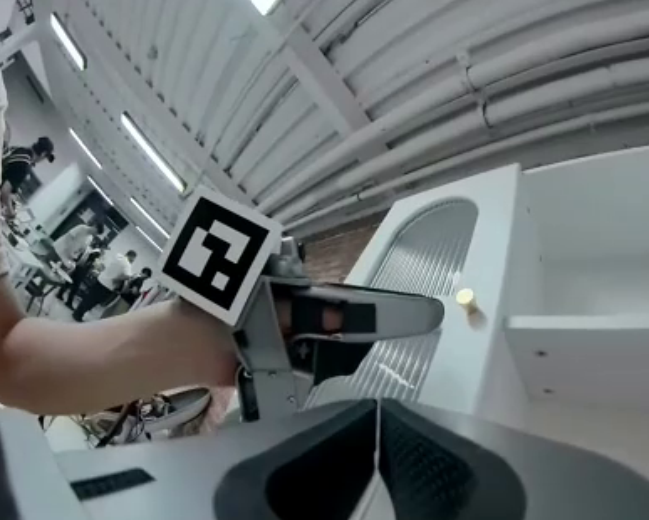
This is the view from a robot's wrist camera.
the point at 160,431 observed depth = 1.29 m
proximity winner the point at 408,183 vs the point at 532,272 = the point at 532,272
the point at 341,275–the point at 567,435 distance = 1.06 m
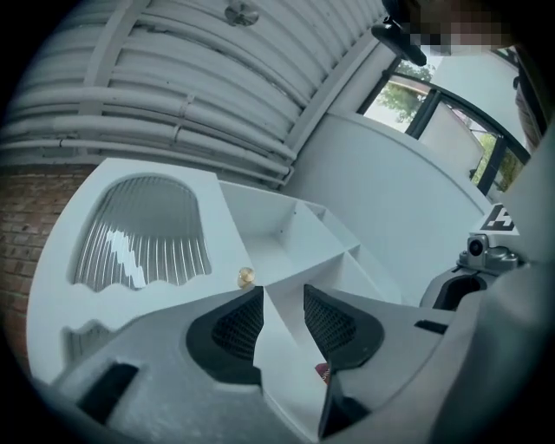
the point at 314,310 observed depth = 0.08 m
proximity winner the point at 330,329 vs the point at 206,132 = the point at 330,329
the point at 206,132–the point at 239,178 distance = 0.51 m
